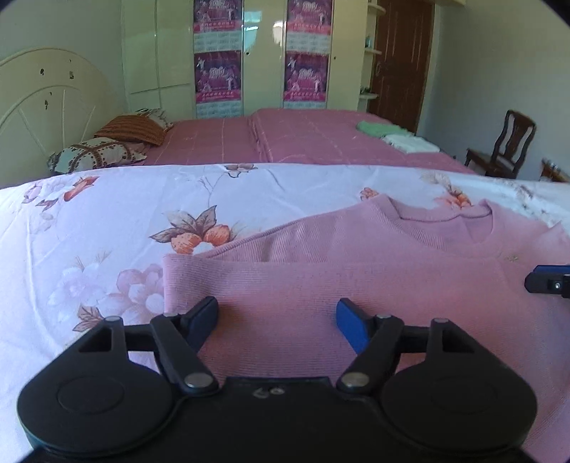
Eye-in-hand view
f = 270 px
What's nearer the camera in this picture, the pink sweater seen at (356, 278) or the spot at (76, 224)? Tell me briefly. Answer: The pink sweater seen at (356, 278) is closest.
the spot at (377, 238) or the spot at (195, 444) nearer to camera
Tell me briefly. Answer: Closer: the spot at (195, 444)
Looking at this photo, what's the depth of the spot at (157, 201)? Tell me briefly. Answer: The spot at (157, 201) sits about 0.24 m away.
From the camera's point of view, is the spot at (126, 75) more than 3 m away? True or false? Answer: False.
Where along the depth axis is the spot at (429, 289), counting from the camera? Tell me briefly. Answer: Maybe 0.16 m.
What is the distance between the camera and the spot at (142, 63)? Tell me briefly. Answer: Roughly 1.57 m from the viewpoint.
